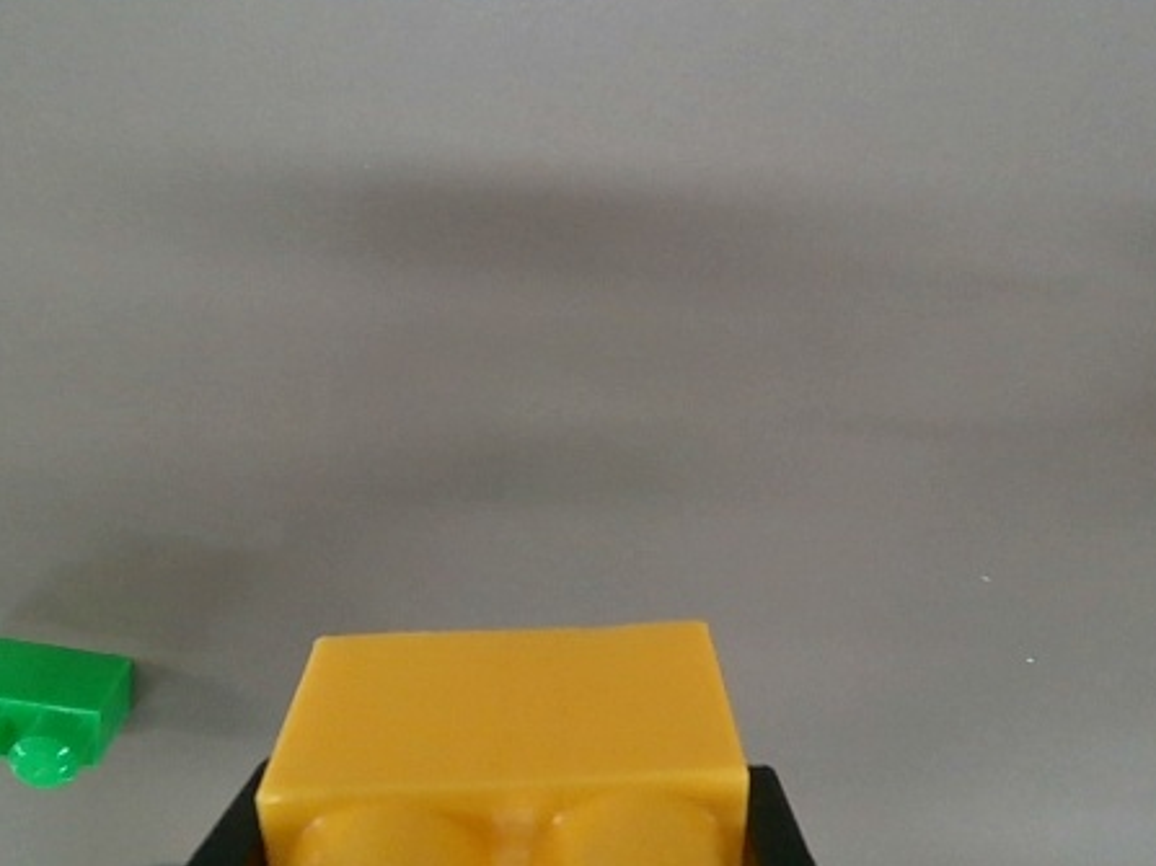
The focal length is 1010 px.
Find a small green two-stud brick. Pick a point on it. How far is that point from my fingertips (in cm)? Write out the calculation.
Where the fingertips would meet: pixel (519, 806), depth ≈ 16.4 cm
Small green two-stud brick: pixel (27, 707), depth ≈ 40.4 cm
Ahead = object depth - fingertip depth = 40.4 - 16.4 = 24.0 cm
Right of the fingertips ≈ -21.5 cm
Down from the fingertips ≈ 5.1 cm
Straight-line distance = sqrt(ahead^2 + right^2 + down^2) = sqrt(24.0^2 + (-21.5)^2 + 5.1^2) = 32.6 cm
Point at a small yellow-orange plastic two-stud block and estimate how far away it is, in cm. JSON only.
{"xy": [505, 761], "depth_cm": 13.0}
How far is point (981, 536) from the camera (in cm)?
44.6
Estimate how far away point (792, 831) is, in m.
0.134
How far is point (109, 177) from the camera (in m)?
0.361
